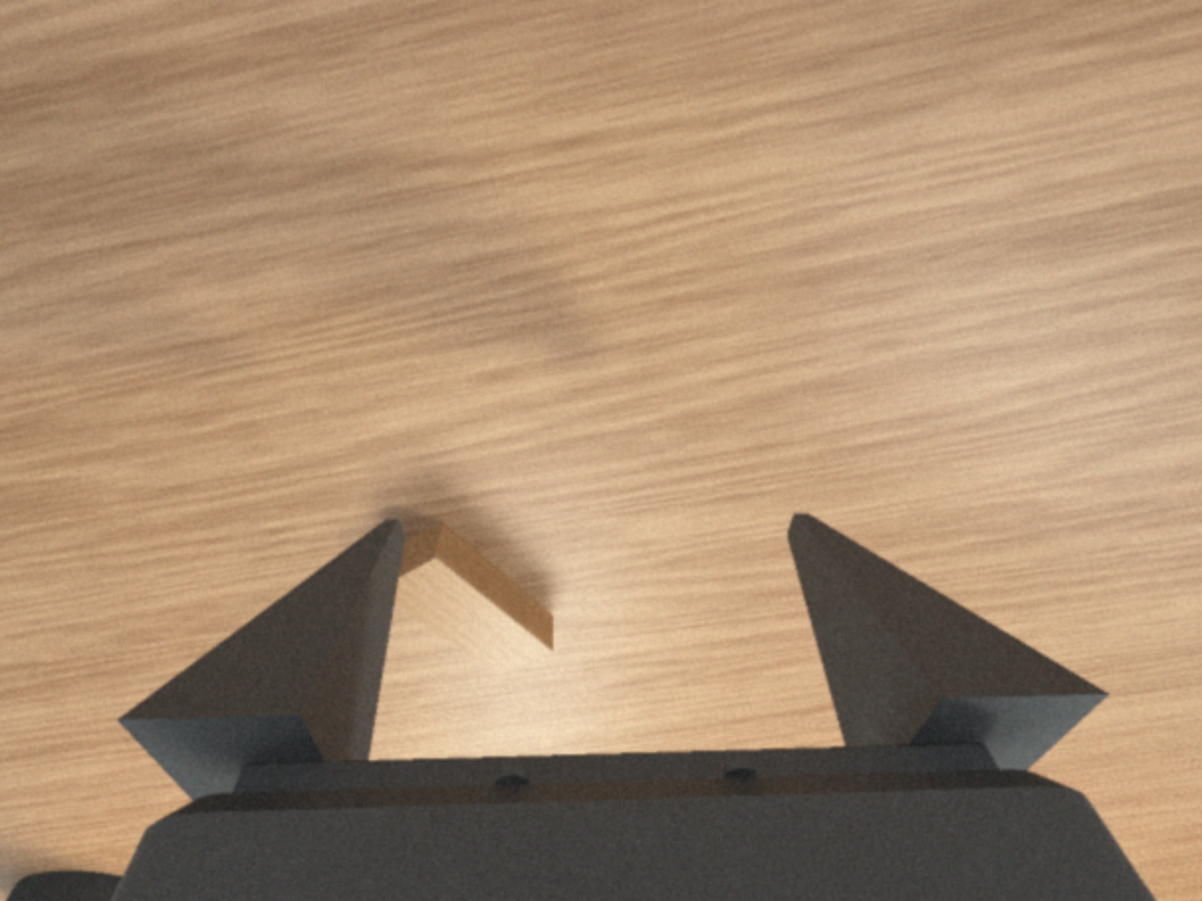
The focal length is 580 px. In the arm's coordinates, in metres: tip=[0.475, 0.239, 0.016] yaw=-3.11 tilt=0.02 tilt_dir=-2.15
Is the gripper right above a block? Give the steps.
Block: at (471, 602)
Spot straight below the gripper: (587, 421)
Error right in the image: about -0.039 m
Error up in the image: about -0.063 m
Image right, in the arm's axes = (cos(yaw), sin(yaw)) = (cos(-3.11), sin(-3.11)) = (-1.000, -0.032)
Image up, in the arm's axes = (-sin(yaw), cos(yaw)) = (0.032, -1.000)
Move = error right * image right + error up * image up = -0.039 * (-1.000, -0.032) + (-0.063) * (0.032, -1.000) = (0.037, 0.064) m
Goal = tip + move = (0.475, 0.239) + (0.037, 0.064) = (0.512, 0.303) m
Distance to move = sqrt(0.037^2 + 0.064^2) = 0.074 m
Lined up (within 0.02 m)? 0.074 >= 0.02, so no
